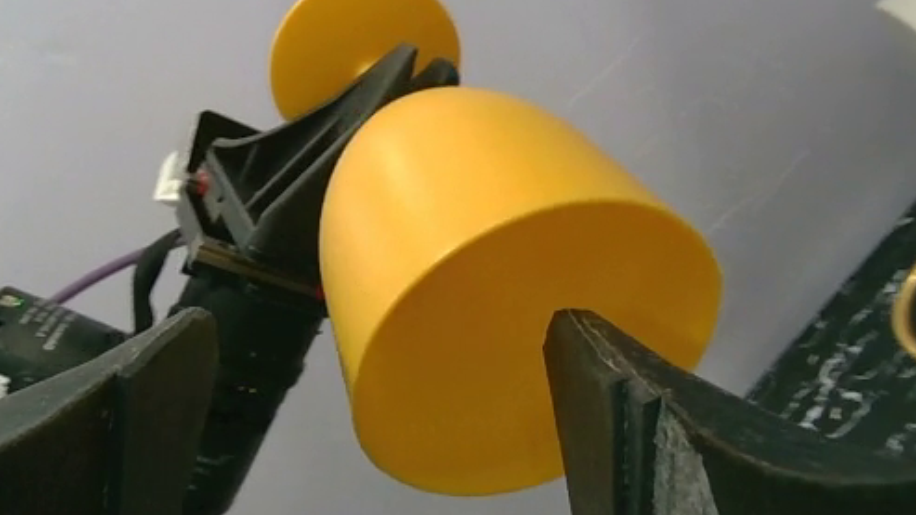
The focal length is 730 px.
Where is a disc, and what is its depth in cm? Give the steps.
Position in the image: (355, 17)
Edges: (269, 62), (440, 4)
Apparent size = sqrt((440 - 269)^2 + (62 - 4)^2) = 181 px
Actual size ≈ 6.6 cm
Distance from the camera = focal length * actual size / apparent size = 730 * 6.6 / 181 = 26.6 cm
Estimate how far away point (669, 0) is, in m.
0.657
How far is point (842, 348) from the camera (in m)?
0.665
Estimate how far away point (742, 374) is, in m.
0.729
